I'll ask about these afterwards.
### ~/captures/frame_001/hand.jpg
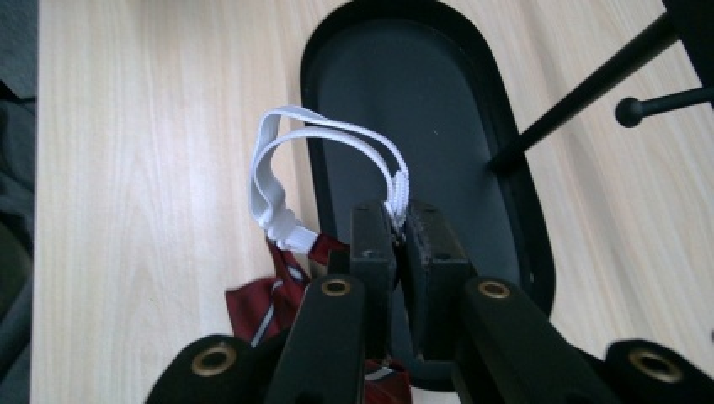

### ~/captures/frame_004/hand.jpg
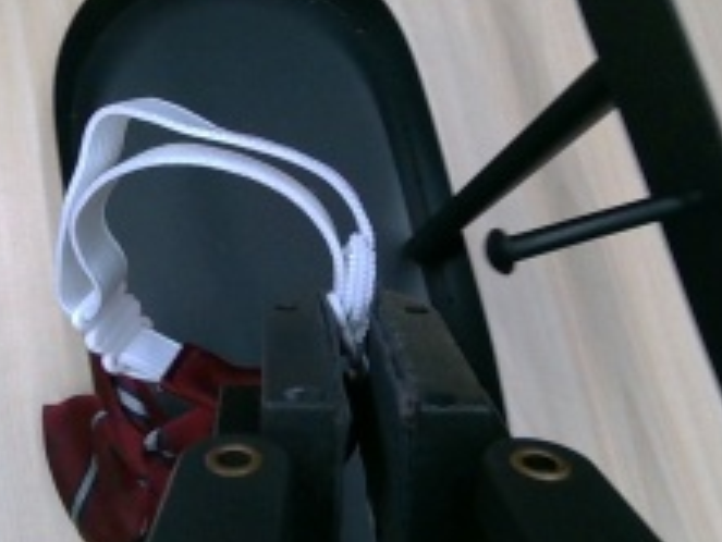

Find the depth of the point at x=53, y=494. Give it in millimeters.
268
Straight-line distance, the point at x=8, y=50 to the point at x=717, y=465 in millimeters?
368
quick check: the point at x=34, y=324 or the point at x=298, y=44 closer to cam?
point at x=34, y=324
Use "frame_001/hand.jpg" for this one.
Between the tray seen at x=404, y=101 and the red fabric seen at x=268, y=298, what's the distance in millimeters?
187
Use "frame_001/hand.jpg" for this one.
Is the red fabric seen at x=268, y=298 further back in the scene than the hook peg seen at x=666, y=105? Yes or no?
yes
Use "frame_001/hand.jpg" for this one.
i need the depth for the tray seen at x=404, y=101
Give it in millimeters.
303
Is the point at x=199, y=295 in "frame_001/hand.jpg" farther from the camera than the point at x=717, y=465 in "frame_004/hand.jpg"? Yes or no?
no
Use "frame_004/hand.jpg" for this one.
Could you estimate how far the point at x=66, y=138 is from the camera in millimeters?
296
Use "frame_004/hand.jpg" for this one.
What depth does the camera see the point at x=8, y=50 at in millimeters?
307
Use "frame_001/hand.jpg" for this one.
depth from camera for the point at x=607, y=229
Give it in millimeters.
289
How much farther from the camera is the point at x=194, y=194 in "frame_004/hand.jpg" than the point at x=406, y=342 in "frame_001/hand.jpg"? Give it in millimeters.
52
